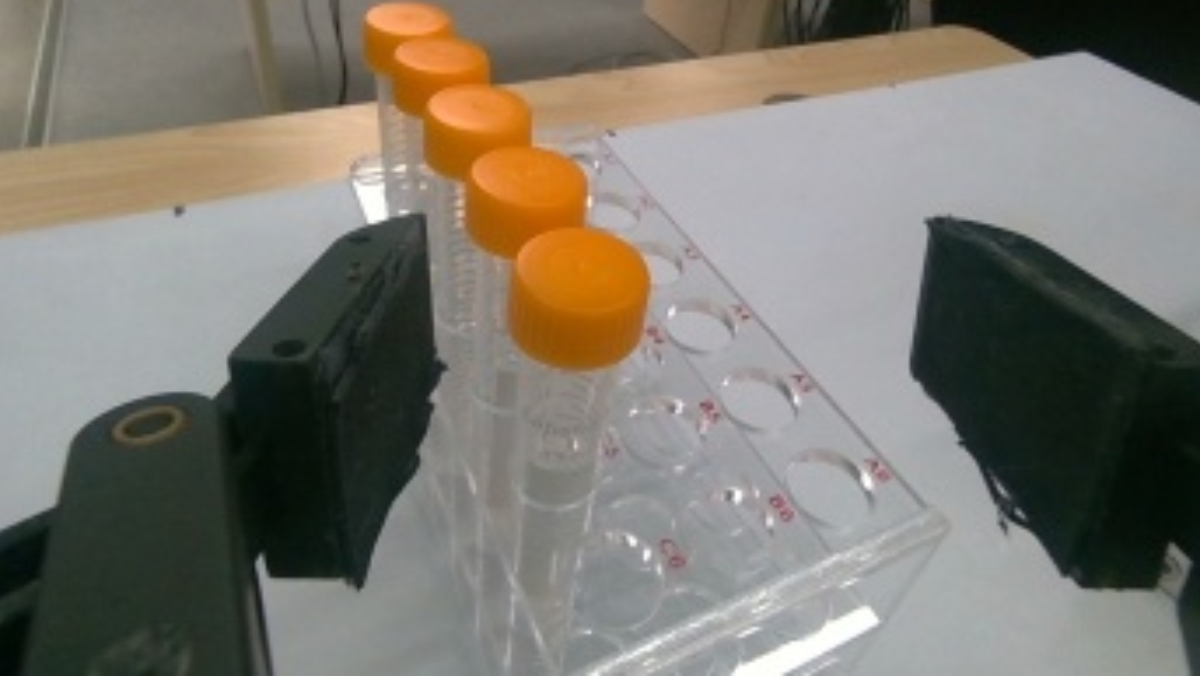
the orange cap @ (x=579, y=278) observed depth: 4.4 in
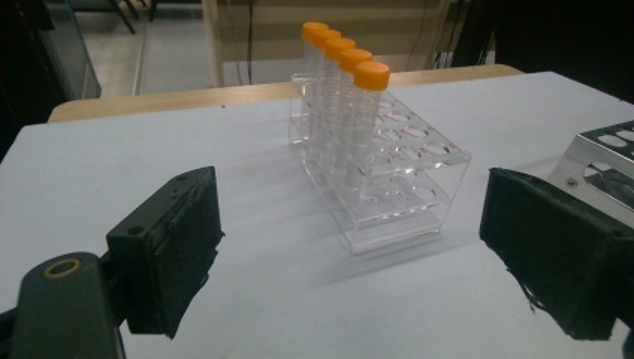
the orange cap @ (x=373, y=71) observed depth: 7.4 in
